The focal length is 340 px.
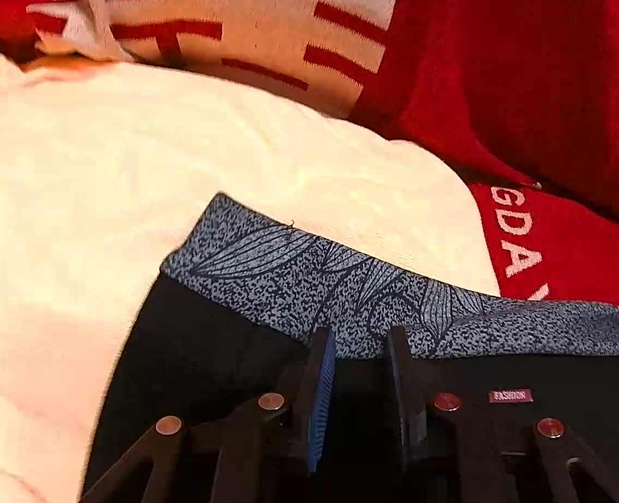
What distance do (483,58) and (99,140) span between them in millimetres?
267

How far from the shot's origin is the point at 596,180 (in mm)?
222

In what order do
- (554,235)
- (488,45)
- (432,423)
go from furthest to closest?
(554,235) > (488,45) > (432,423)

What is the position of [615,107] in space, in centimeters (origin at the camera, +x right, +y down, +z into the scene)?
(23.6, -11.7, 16.5)

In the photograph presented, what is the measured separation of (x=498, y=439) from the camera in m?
0.061

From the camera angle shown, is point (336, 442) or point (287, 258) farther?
point (287, 258)

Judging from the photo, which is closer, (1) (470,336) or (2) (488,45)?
(1) (470,336)

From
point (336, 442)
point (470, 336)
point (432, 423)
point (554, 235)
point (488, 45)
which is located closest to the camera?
point (432, 423)

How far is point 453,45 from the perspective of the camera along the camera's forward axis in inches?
7.53

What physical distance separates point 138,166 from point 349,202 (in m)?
0.126

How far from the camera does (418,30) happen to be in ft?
0.615

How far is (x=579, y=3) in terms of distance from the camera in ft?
0.428

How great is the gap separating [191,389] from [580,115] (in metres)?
0.305

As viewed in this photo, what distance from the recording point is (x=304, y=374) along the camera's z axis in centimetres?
9.1

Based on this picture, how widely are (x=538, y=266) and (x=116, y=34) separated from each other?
1.245 ft

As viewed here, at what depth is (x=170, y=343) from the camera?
114 mm

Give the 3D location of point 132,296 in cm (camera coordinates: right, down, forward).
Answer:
(-7.9, 1.9, 13.4)

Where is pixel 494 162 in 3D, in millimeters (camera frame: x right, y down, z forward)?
(153, -76, 245)

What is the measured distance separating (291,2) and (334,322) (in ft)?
0.664

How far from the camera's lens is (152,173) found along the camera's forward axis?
17.1cm

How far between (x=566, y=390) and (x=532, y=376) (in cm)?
2.5

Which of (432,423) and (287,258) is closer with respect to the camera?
(432,423)

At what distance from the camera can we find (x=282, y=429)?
7.2 cm
